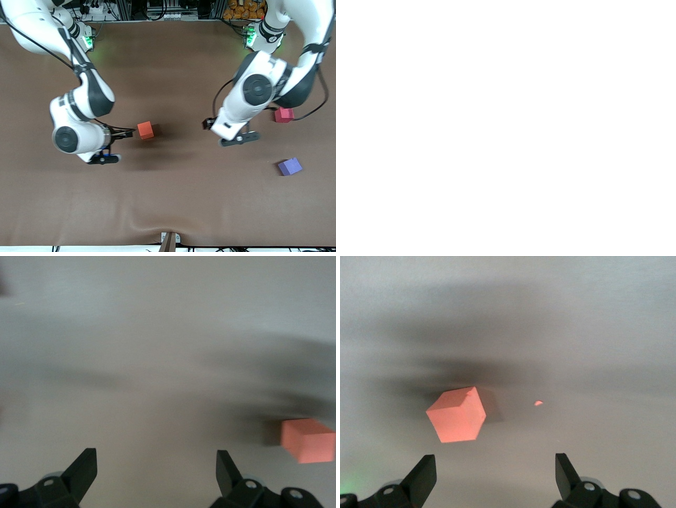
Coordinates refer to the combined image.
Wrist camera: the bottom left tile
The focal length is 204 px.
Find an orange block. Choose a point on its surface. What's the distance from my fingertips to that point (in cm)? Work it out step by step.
Where the fingertips would meet: at (157, 461), depth ≈ 16.4 cm
Orange block: at (307, 440), depth ≈ 35.1 cm
Forward = object depth - fingertip depth = 35.1 - 16.4 = 18.7 cm
Right of the fingertips ≈ 25.1 cm
Down from the fingertips ≈ 3.5 cm
Straight-line distance = √(forward² + right² + down²) = √(18.7² + 25.1² + 3.5²) = 31.5 cm
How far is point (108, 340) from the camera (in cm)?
37.2
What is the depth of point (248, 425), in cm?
41.8
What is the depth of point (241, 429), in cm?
42.0
